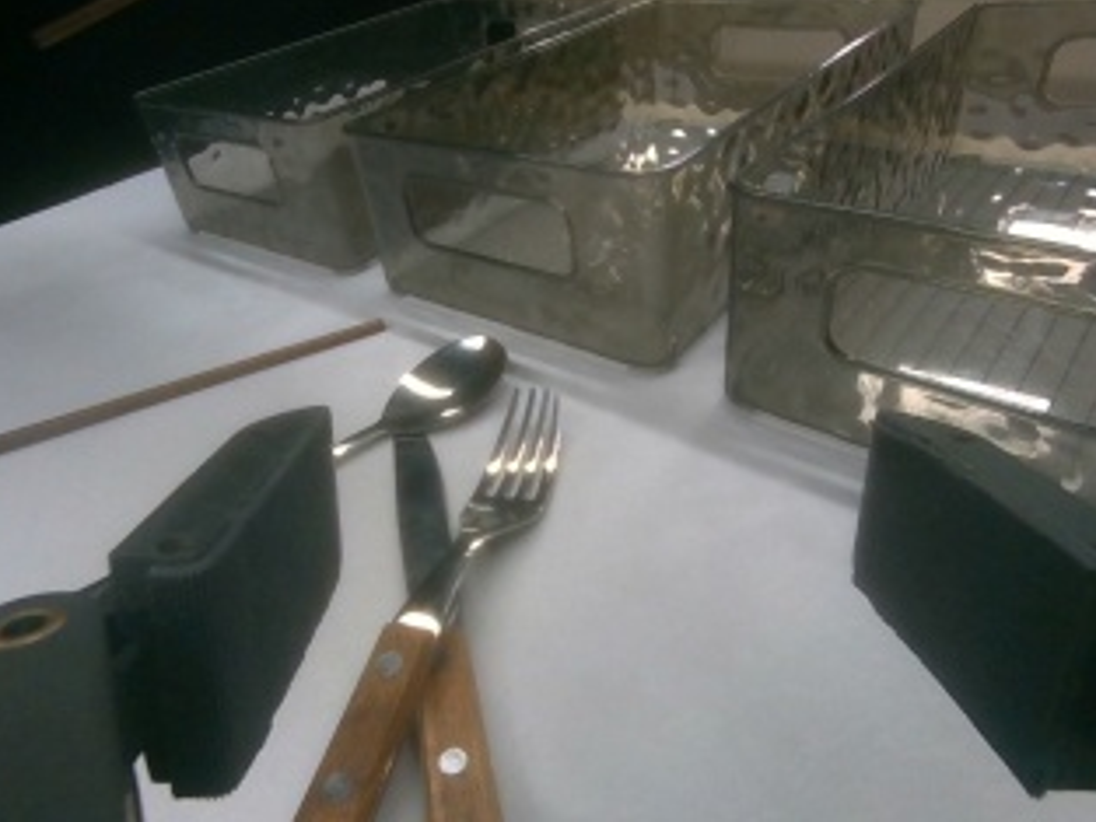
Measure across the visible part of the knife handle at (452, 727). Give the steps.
True size ≈ 1.3 cm
Edge pixels: (419, 732), (482, 723)
Size in the image = sqrt((482 - 419)^2 + (732 - 723)^2) = 64 px
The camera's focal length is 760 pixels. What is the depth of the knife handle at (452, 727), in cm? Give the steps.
Distance = focal length * true size / size in the image = 760 * 1.3 / 64 = 15.4 cm
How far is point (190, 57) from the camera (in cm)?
62.1
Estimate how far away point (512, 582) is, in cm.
21.1
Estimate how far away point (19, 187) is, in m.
0.57
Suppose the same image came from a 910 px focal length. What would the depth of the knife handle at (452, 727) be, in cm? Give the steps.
Distance = focal length * true size / size in the image = 910 * 1.3 / 64 = 18.5 cm
